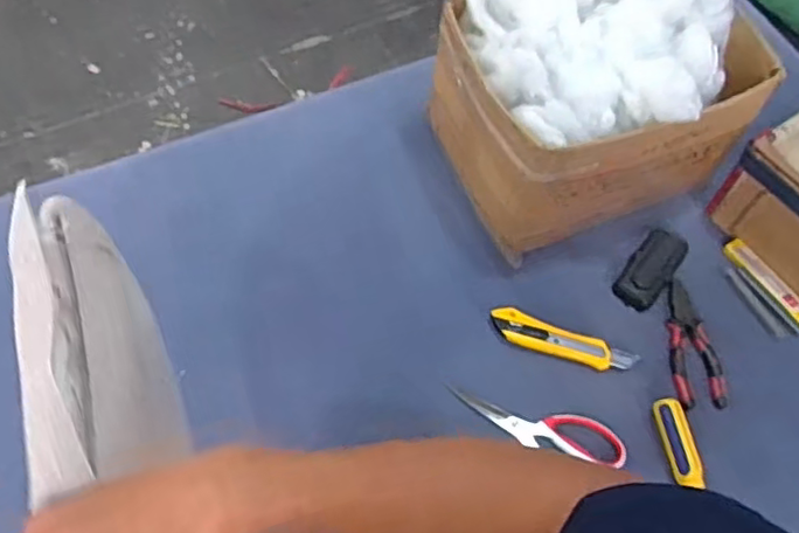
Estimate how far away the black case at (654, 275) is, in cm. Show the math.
Opposite edges: (676, 233), (625, 305)
Real size across the line of sight ≈ 10.5 cm
Apparent size = √((676 - 625)² + (305 - 233)²) = 88 px
Focal length ≈ 720 px
Distance from the camera = focal length × real size / apparent size = 720 × 10.5 / 88 = 85.9 cm
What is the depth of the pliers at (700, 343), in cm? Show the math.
Opposite edges: (677, 276), (720, 409)
Real size across the line of sight ≈ 16.0 cm
Apparent size = √((720 - 677)² + (409 - 276)²) = 140 px
Distance from the camera = focal length × real size / apparent size = 720 × 16.0 / 140 = 82.3 cm
